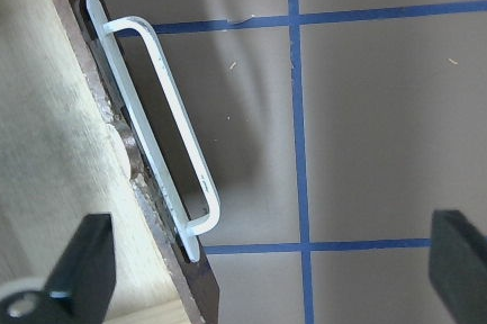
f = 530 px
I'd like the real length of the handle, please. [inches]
6.4 in
